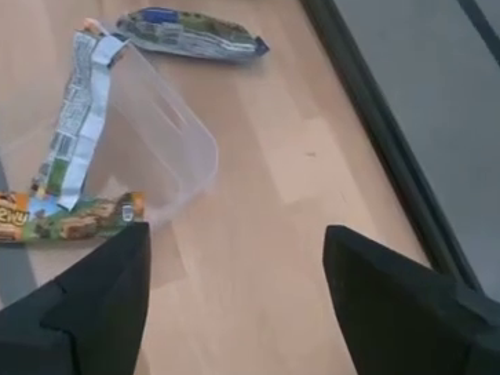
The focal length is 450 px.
Is the silver-grey bar at pixel x=73, y=123 within a radius of 50 cm around the gripper fingertips? (yes/no)
Answer:
Yes
find the forward offset of the orange bar at pixel x=42, y=217 from the fingertips along the tool axis
A rough figure will do.
Answer:
Estimated 19 cm.
Lateral offset, tool tip to the orange bar at pixel x=42, y=217? A rough figure will do.
Answer:
Around 12 cm left.
